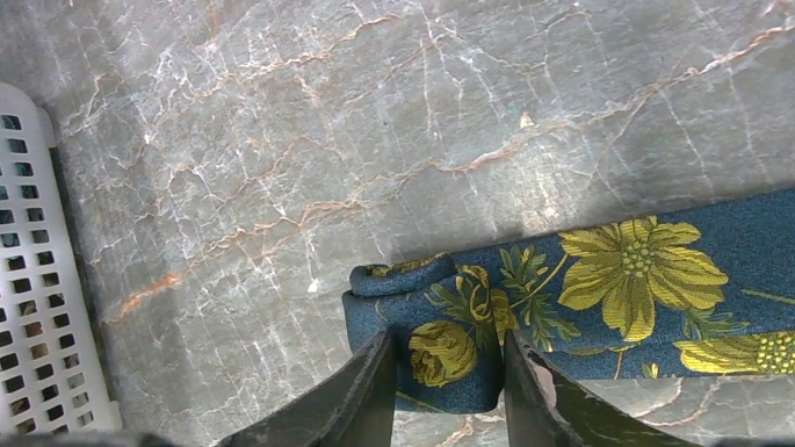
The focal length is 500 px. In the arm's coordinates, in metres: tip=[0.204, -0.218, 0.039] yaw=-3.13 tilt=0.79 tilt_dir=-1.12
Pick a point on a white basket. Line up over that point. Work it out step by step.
White basket: at (28, 368)
Spot straight below the gripper: (448, 342)
Offset right in the picture ≈ -0.203 m
Offset up in the picture ≈ -0.035 m
Picture right, in the arm's axes = (cos(yaw), sin(yaw)) = (cos(-3.13), sin(-3.13)) = (-1.000, -0.012)
Picture up, in the arm's axes = (-sin(yaw), cos(yaw)) = (0.012, -1.000)
Move = offset right × picture right + offset up × picture up = -0.203 × (-1.000, -0.012) + (-0.035) × (0.012, -1.000) = (0.203, 0.037) m
Goal = tip + move = (0.204, -0.218) + (0.203, 0.037) = (0.407, -0.181) m
Length of the move = √(0.203² + 0.037²) = 0.206 m
Already lined up (within 0.02 m)? 0.206 ≥ 0.02, so no
